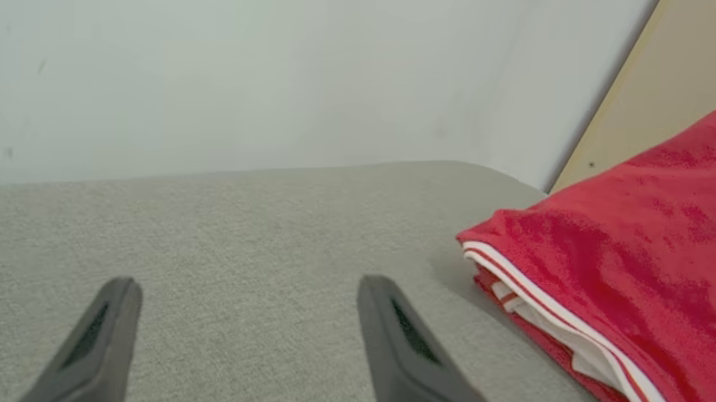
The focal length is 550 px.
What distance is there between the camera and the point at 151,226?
11.80 inches

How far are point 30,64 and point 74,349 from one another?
52.9 cm

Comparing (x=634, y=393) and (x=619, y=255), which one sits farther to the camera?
(x=619, y=255)

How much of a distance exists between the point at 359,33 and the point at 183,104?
0.949 ft

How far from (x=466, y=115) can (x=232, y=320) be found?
0.940 metres

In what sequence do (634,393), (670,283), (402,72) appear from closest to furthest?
(634,393) → (670,283) → (402,72)

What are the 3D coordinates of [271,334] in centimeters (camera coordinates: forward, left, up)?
(24.5, 3.9, -6.1)

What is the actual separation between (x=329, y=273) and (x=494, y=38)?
2.768ft

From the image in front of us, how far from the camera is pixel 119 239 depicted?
274 millimetres

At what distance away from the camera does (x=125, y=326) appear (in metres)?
0.085

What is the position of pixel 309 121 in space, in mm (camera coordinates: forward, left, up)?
(832, 74, 118)

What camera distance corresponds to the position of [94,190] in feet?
1.060

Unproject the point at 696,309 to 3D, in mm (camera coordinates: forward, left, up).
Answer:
(320, -172, -56)

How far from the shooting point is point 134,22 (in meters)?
0.554

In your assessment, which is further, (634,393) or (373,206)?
(373,206)

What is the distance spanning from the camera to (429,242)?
40.2 centimetres

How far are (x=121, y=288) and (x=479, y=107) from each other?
1103mm

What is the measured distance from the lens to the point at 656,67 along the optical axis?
1.161 metres

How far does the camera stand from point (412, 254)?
1.225 feet

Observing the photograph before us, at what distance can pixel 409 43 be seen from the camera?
897 millimetres

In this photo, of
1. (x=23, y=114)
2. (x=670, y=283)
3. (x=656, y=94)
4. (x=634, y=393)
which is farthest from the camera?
(x=656, y=94)

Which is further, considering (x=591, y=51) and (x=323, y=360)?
(x=591, y=51)

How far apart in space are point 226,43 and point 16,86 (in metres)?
0.253
